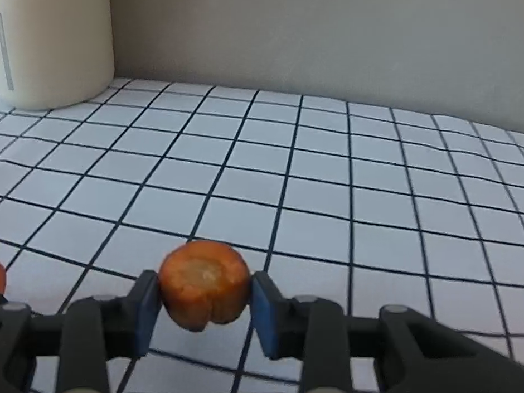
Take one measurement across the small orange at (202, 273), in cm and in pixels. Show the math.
True size: about 2.8 cm
Opposite edges: (193, 241), (216, 323)
Size in the image = sqrt((216 - 193)^2 + (323 - 241)^2) = 85 px
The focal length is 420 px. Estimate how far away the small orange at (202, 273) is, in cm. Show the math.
Depth = focal length * true size / size in the image = 420 * 2.8 / 85 = 13.8 cm
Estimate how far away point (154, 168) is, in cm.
30.1
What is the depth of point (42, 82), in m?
0.370
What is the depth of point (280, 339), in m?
0.094
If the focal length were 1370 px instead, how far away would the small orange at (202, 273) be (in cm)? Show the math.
Depth = focal length * true size / size in the image = 1370 * 2.8 / 85 = 45.1 cm
